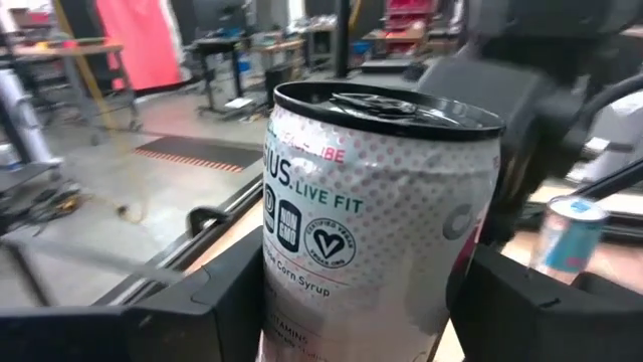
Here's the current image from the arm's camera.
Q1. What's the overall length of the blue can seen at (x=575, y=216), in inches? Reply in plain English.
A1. Roughly 3.3 inches.

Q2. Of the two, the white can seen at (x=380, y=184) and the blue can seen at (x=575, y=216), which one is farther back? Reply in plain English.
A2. The farther one is the blue can.

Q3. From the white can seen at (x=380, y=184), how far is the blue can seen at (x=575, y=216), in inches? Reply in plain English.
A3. Estimated: 14.8 inches.

